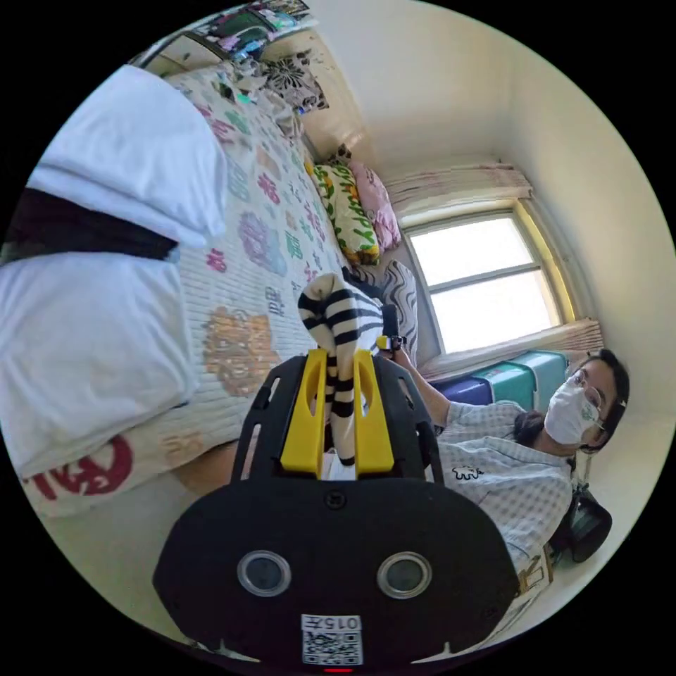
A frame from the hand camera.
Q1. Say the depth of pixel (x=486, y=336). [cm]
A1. Approx. 183.3 cm.

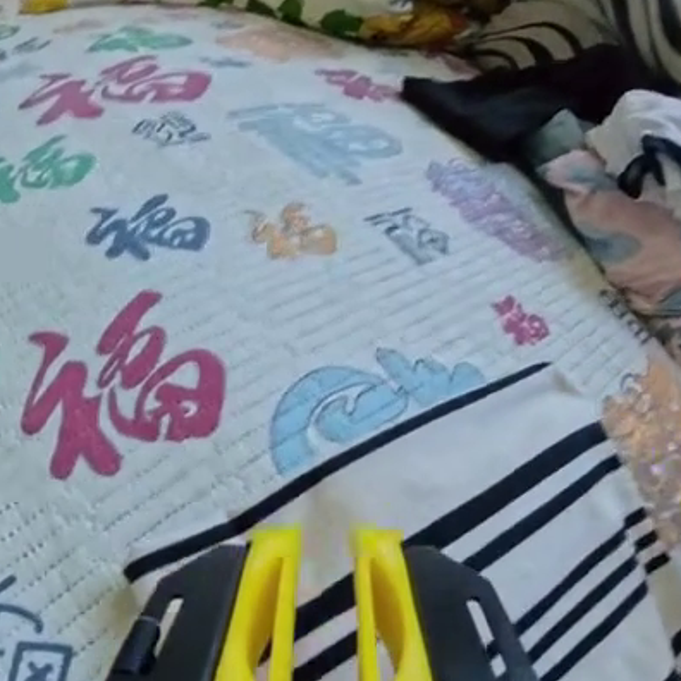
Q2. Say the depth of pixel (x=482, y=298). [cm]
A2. Approx. 41.5 cm.

